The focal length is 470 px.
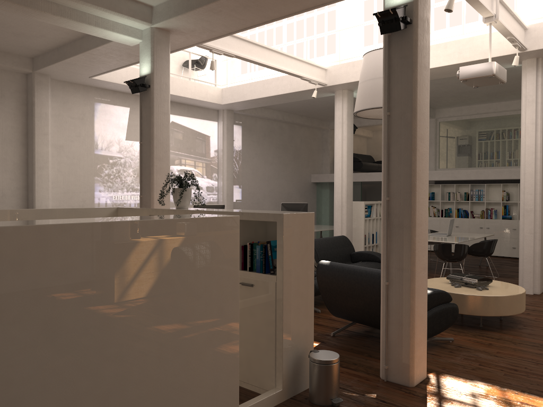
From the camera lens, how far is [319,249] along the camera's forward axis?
33.4ft

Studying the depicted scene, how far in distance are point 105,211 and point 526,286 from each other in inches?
341

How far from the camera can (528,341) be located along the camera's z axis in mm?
6800

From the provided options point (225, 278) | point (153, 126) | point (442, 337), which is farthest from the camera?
point (153, 126)

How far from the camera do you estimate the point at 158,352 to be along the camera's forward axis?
3606 mm

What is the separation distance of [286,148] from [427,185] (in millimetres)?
14007

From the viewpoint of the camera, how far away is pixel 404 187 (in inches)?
203

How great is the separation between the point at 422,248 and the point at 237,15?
15.8 ft

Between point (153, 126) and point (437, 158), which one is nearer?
point (153, 126)

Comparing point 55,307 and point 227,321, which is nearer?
point 55,307

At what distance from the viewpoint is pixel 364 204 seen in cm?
1358

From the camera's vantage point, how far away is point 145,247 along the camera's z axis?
3.50 m

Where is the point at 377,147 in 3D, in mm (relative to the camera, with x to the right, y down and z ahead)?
(5337, -2849, 23725)

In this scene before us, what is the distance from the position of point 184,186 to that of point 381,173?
13414 mm

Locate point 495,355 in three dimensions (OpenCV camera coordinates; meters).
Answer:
(2.94, 2.00, 6.17)

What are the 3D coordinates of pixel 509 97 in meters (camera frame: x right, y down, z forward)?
(7.88, -3.50, 15.54)

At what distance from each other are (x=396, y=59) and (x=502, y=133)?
13093 mm

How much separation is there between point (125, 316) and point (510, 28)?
850 cm

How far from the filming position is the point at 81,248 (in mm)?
3121

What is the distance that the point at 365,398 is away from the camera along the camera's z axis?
4854 mm

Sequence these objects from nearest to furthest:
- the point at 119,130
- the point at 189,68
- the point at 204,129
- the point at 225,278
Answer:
the point at 225,278
the point at 119,130
the point at 189,68
the point at 204,129

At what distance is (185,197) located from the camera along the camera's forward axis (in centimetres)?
614

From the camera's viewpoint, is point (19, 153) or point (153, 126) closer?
point (153, 126)
